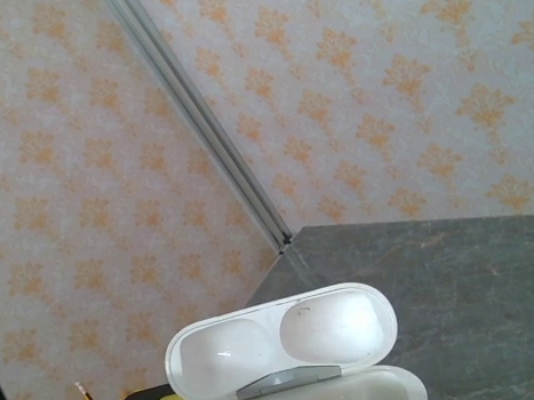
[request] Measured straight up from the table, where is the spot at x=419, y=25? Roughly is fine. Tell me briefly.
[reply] It's 27 centimeters up.
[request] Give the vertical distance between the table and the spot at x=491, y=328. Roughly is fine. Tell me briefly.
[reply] It's 0 centimeters up.
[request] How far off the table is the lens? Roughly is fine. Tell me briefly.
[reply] The camera is at 42 centimeters.
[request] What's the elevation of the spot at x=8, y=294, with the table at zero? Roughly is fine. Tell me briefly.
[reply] Its height is 28 centimeters.
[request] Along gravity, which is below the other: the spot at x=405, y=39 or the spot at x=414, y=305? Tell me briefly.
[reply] It's the spot at x=414, y=305.
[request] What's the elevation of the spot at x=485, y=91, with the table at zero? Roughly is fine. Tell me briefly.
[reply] Its height is 18 centimeters.
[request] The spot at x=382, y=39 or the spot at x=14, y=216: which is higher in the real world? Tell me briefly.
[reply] It's the spot at x=14, y=216.
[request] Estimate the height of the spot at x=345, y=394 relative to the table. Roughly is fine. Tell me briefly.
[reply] It's 33 centimeters up.
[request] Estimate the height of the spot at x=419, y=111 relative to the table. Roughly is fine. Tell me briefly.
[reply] Its height is 17 centimeters.
